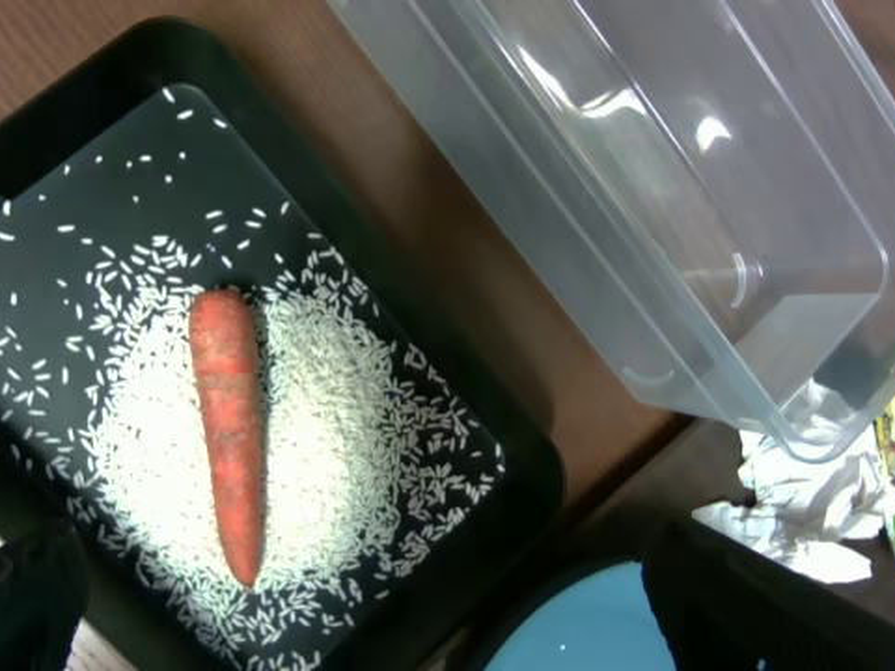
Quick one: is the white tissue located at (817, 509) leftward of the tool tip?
No
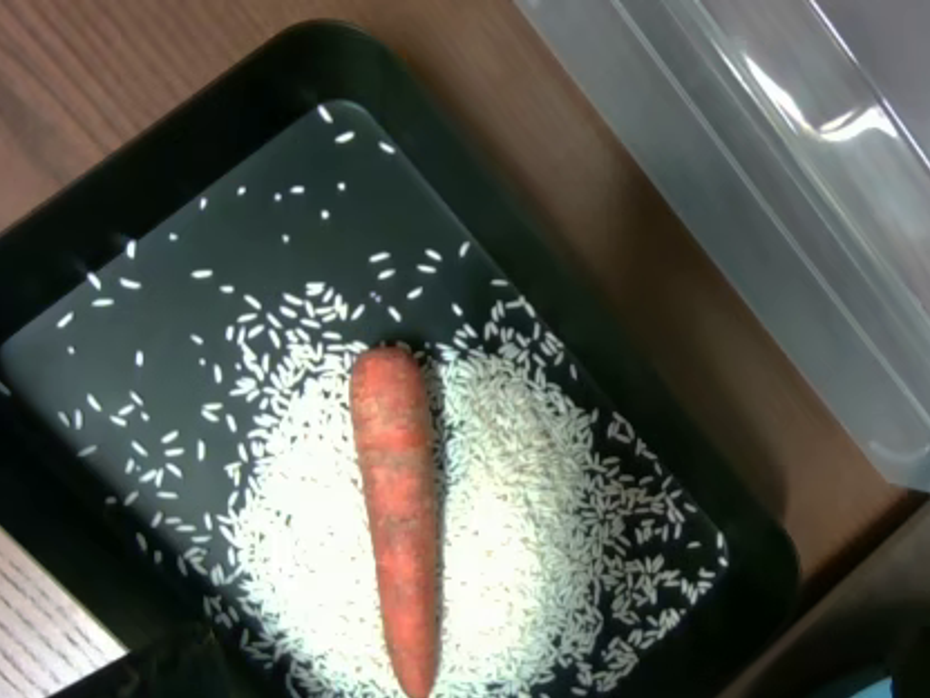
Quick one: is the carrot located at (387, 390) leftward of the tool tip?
Yes
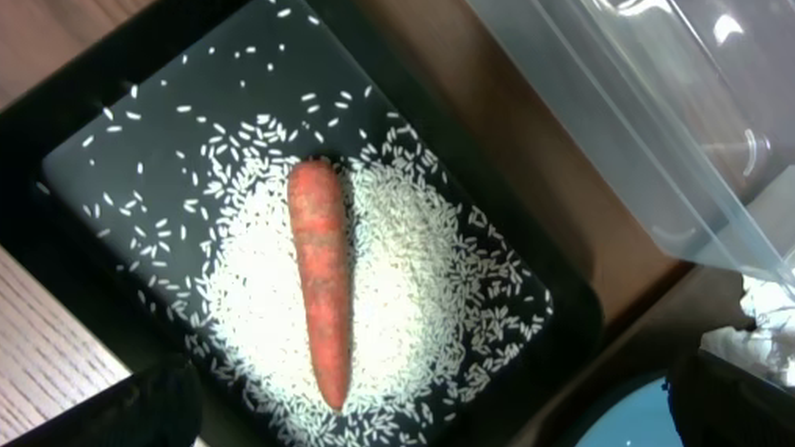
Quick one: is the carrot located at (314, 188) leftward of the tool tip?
Yes
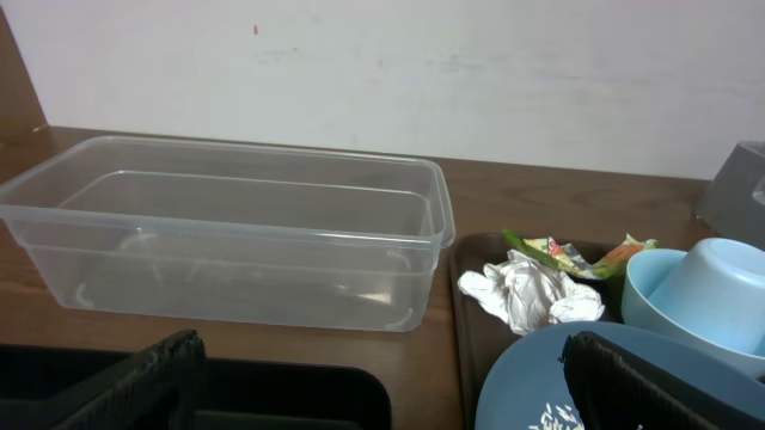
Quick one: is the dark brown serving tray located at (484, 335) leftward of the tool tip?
No
